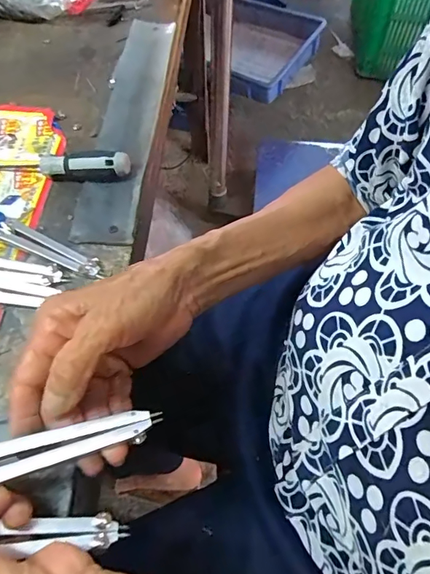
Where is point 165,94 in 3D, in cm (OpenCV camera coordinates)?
(-5.4, -20.9, 46.9)

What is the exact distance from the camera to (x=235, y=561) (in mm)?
381

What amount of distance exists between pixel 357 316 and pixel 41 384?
6.93 inches

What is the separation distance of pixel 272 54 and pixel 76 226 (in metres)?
1.087

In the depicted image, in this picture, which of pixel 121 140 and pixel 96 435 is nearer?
pixel 96 435

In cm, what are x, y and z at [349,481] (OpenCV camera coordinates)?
(7.2, 10.2, 24.8)

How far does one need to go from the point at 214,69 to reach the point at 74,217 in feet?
1.926

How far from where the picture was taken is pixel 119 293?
245mm

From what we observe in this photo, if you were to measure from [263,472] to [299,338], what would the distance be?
0.183 metres

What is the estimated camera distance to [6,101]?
462mm

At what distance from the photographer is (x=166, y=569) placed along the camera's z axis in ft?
1.260

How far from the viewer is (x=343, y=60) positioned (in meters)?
1.656

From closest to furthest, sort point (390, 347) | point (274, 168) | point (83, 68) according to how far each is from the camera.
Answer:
point (390, 347) < point (83, 68) < point (274, 168)

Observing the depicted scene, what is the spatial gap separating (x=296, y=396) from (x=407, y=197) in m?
0.145

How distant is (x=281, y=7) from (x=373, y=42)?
43.0 cm

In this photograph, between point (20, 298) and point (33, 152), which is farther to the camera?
point (33, 152)

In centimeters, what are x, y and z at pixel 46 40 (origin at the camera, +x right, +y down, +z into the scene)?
(-21.0, -30.8, 53.6)

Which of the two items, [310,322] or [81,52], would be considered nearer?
[310,322]

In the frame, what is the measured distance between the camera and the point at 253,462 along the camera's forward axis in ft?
1.391

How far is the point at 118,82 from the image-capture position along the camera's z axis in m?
0.473

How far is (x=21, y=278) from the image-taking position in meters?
0.342

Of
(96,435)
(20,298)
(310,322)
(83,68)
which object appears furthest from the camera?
(83,68)

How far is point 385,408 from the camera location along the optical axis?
0.223 m
